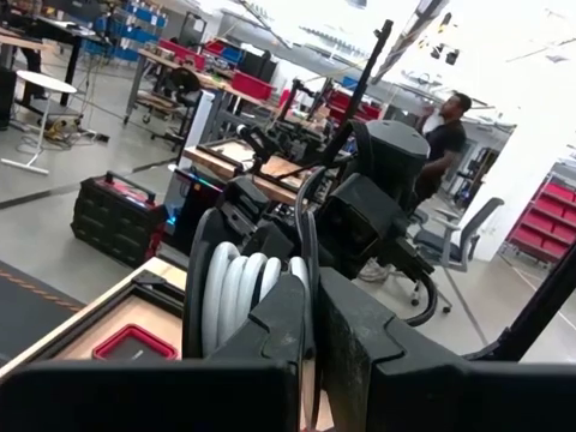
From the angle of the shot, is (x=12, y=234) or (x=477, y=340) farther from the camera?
(x=477, y=340)

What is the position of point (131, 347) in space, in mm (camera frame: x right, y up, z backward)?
(-290, -243, -702)

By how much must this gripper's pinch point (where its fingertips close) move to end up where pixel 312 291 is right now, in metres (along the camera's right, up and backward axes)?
(0.000, 0.002, 0.016)

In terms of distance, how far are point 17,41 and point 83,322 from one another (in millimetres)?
3496

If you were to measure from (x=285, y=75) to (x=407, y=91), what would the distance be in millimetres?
1678

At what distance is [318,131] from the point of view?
354.9cm

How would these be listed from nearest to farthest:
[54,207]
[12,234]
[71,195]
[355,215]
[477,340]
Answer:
[355,215] → [12,234] → [54,207] → [71,195] → [477,340]

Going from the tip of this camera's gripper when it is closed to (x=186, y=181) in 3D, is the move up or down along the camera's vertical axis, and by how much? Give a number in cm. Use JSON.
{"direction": "up", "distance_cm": 26.3}

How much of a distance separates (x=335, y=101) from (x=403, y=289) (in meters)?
1.97

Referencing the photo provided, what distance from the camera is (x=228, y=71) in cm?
512.8

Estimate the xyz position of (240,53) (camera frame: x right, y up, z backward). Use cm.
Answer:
(-63.7, 216.7, -515.8)

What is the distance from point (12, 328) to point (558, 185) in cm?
607.1

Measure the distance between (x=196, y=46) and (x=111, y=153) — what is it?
2.07m

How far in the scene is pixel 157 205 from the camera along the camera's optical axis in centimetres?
229.7

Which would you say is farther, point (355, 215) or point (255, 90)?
point (255, 90)

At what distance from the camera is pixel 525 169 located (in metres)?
4.92

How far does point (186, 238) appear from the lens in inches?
109.55

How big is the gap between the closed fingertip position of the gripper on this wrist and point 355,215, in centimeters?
17.9

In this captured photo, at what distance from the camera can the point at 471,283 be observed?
15.413 ft

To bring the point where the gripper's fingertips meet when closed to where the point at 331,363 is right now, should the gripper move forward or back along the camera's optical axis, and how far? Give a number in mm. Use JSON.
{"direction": "back", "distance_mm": 26}

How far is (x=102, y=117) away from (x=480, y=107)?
16.713 ft

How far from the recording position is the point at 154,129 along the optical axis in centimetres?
560.2

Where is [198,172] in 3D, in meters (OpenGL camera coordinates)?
(-0.635, 0.309, -2.730)

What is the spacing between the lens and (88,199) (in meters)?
2.33

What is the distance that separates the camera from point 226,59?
522.7 cm

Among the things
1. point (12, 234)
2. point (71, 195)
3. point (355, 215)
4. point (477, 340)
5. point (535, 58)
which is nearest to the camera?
point (355, 215)

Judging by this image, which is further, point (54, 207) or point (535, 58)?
point (535, 58)
